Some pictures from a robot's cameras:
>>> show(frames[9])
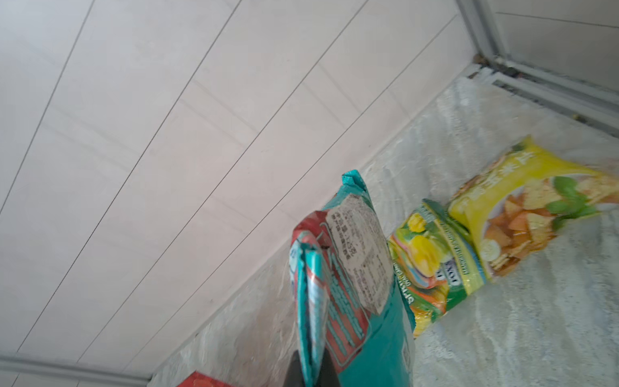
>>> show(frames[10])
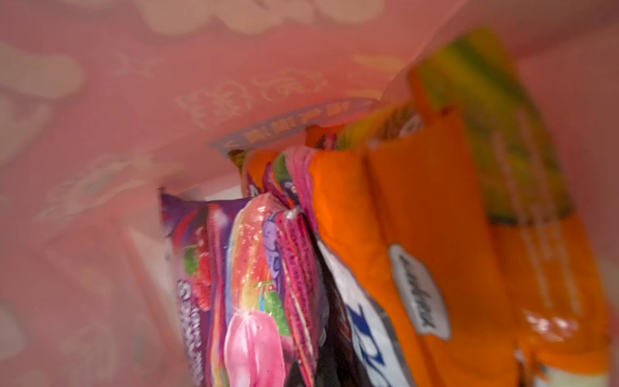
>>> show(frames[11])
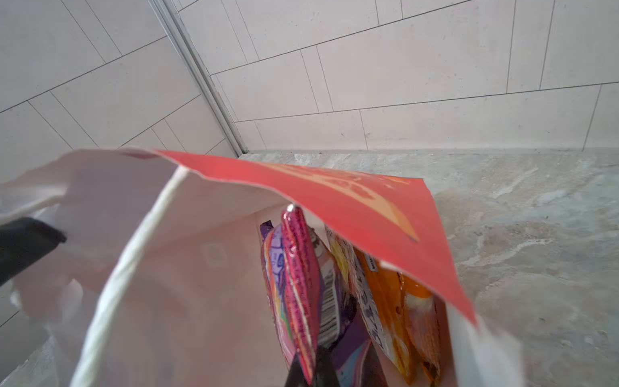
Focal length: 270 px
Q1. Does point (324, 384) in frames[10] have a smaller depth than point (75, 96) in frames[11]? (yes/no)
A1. yes

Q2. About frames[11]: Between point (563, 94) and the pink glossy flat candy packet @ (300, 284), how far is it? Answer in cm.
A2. 46

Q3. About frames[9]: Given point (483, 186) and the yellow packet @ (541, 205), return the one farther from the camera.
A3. point (483, 186)

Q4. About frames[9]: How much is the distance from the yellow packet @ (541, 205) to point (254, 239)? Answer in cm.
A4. 52

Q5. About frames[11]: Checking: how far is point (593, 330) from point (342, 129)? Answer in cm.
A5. 46

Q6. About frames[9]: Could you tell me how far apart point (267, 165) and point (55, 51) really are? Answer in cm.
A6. 33

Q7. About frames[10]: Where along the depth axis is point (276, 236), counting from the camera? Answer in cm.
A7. 9

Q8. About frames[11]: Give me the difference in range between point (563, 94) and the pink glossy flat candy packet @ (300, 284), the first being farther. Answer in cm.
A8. 28

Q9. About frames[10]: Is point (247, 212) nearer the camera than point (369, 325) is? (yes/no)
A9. no

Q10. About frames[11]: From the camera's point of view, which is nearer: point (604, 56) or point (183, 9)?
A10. point (604, 56)

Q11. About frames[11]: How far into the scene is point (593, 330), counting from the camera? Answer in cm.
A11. 22

